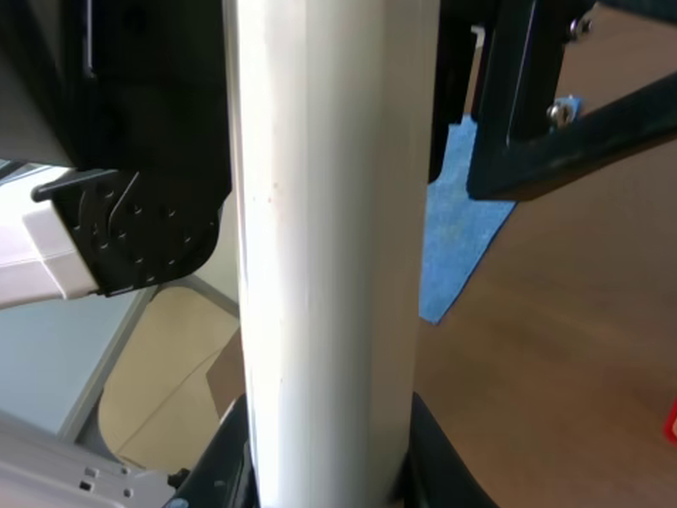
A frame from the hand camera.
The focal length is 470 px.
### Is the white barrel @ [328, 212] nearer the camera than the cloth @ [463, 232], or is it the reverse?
the white barrel

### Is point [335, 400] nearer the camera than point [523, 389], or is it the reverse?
point [335, 400]

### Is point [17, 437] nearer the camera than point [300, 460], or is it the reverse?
point [300, 460]

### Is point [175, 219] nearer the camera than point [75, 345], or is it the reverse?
point [175, 219]

